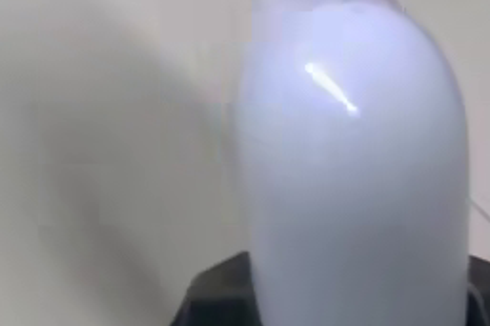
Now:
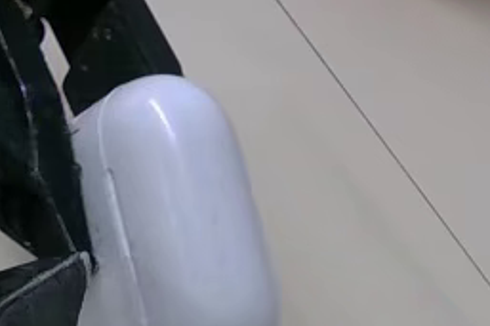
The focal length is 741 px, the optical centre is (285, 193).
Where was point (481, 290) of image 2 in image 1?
hidden
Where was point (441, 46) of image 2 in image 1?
out of view
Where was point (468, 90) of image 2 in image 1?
out of view
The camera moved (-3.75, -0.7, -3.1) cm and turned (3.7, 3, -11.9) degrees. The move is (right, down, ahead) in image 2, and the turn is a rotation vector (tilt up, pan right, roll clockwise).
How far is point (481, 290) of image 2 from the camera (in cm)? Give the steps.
Match in image 1: hidden, so can't triangulate
Depth by eye ≈ 32.9 cm
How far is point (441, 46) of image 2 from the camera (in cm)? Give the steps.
Match in image 1: out of view, so can't triangulate
Depth by eye ≈ 44.5 cm
